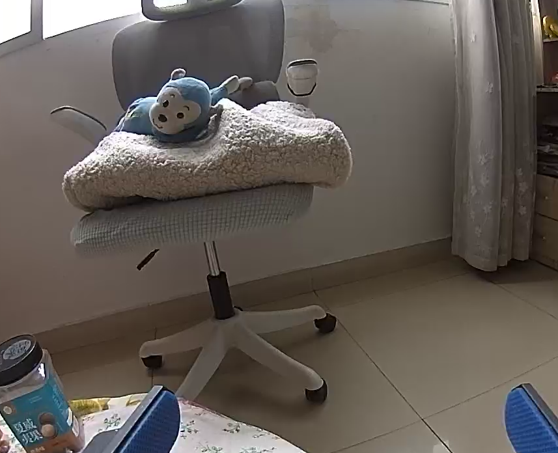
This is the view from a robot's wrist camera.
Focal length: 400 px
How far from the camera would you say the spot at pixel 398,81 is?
1.37 meters

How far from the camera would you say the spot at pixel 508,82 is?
1.13 meters

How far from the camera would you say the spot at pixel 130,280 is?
1.31 meters

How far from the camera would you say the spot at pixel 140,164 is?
0.67 meters

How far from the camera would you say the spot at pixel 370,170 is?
1.42 meters

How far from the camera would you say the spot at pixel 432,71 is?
1.39 meters

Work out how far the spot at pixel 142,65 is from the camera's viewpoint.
1.05 meters

